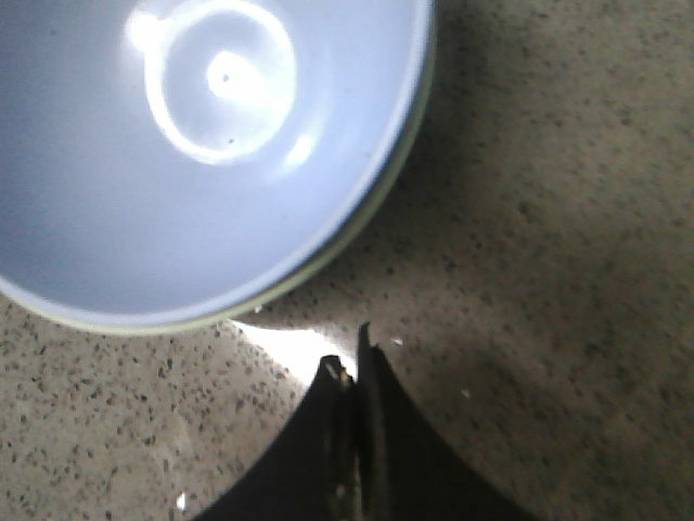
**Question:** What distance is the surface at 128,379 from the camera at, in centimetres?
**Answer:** 16.9

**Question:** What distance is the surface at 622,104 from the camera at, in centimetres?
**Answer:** 15.1

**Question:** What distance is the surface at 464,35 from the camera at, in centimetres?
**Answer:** 16.3

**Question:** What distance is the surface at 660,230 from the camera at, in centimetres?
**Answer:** 14.5

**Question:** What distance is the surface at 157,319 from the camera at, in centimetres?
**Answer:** 10.8

